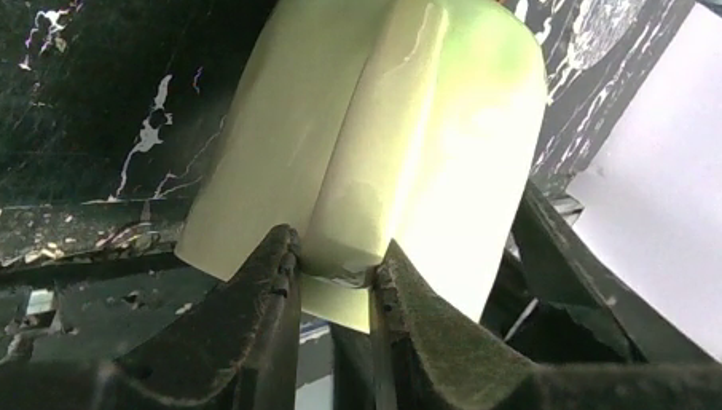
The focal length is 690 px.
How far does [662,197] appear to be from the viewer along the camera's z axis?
744mm

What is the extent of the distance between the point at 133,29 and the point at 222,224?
0.192 ft

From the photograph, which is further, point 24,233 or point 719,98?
point 719,98

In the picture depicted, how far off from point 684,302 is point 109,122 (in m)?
0.70

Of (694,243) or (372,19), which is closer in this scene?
(372,19)

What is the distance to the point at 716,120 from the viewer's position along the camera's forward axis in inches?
28.03

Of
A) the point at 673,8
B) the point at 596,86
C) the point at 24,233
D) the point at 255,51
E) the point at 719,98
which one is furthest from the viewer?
the point at 719,98

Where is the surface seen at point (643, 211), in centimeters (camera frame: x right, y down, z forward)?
(30.7, 0.6, 75.5)

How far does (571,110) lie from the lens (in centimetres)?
54.0

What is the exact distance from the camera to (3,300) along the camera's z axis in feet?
0.67

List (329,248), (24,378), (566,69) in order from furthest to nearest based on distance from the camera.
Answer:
(566,69) → (329,248) → (24,378)

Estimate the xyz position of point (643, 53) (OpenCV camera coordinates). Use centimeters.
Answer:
(25.0, -13.4, 60.6)

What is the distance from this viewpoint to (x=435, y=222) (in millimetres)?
160

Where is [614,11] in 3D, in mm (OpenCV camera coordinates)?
(170, -129, 457)

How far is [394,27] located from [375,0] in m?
0.01

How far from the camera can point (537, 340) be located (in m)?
0.28

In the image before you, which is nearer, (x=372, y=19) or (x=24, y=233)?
(x=372, y=19)

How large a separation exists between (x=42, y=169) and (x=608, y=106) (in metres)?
0.55

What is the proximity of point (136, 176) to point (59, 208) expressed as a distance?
0.03 metres

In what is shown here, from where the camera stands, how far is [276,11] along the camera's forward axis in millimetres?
174

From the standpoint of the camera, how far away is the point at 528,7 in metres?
0.36

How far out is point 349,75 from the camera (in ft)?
0.52

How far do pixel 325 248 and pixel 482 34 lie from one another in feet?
0.22
